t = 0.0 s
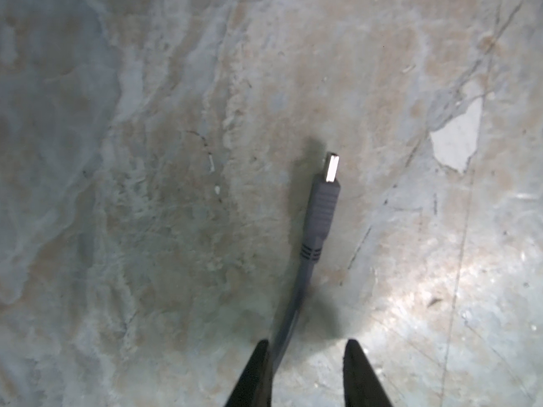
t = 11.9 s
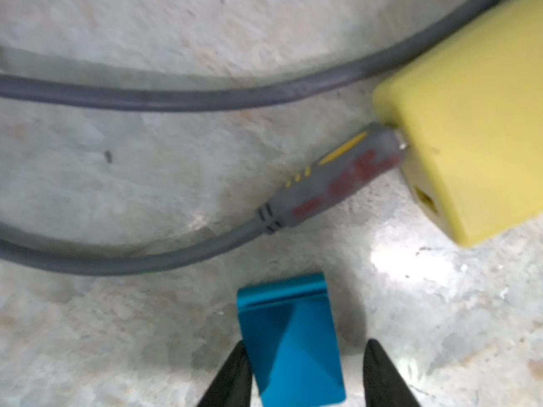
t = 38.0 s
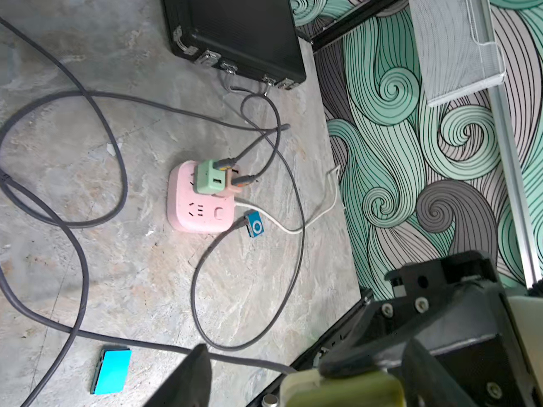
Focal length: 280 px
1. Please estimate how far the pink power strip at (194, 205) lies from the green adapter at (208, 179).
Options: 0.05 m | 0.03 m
0.05 m
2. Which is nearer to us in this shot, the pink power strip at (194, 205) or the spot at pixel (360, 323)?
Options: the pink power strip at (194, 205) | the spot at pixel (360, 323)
the spot at pixel (360, 323)
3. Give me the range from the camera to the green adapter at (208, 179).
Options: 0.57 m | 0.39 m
0.39 m
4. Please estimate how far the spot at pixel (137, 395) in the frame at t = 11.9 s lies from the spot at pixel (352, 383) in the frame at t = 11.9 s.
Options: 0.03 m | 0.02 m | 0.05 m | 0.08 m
0.08 m
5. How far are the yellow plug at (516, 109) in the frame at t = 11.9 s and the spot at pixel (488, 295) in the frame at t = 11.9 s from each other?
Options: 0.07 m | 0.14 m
0.07 m
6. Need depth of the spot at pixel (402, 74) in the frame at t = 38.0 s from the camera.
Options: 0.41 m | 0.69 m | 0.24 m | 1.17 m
0.69 m
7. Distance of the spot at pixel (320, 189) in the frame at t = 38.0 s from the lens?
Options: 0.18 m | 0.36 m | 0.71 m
0.71 m
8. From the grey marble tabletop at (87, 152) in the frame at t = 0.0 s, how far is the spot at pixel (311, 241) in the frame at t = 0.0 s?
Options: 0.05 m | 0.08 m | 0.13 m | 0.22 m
0.08 m
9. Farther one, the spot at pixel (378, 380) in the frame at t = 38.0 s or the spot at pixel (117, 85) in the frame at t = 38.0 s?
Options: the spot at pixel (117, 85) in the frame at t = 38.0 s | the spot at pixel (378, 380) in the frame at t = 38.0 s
the spot at pixel (117, 85) in the frame at t = 38.0 s
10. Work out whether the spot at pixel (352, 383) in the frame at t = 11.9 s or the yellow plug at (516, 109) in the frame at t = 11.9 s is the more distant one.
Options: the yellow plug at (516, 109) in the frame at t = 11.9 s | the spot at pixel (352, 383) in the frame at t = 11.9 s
the spot at pixel (352, 383) in the frame at t = 11.9 s
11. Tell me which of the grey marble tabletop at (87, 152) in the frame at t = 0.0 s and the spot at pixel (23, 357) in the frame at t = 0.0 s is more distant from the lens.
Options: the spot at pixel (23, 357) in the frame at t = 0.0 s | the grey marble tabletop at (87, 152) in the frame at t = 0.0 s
the spot at pixel (23, 357) in the frame at t = 0.0 s
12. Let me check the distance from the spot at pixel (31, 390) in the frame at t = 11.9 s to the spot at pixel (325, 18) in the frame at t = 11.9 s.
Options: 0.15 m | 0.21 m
0.15 m
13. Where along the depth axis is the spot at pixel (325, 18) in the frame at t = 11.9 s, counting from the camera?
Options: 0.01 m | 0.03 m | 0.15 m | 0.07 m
0.07 m
